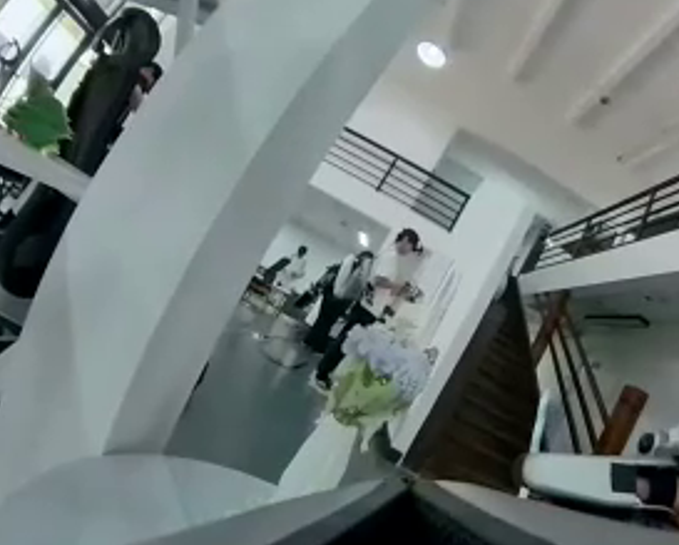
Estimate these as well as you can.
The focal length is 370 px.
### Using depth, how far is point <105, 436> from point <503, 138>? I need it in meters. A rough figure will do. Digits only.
6.23

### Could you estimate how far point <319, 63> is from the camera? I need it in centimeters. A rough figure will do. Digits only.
51

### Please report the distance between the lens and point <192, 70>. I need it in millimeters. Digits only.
525

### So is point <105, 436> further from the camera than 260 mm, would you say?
yes

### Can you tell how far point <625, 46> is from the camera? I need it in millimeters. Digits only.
3661

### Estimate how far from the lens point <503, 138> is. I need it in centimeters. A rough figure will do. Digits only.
545

